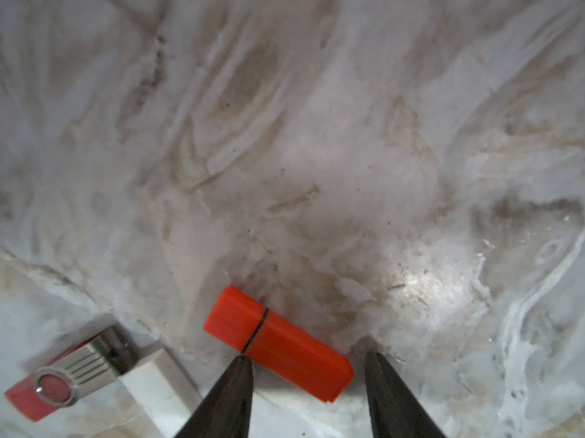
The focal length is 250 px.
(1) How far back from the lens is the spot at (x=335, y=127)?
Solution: around 2.9 in
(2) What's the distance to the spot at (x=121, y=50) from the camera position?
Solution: around 3.1 in
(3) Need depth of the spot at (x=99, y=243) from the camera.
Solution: around 3.7 in
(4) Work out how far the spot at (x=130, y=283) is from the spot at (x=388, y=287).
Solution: around 3.7 in
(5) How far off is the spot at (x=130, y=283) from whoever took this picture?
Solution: around 3.8 in
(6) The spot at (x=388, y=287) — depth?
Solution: around 3.3 in
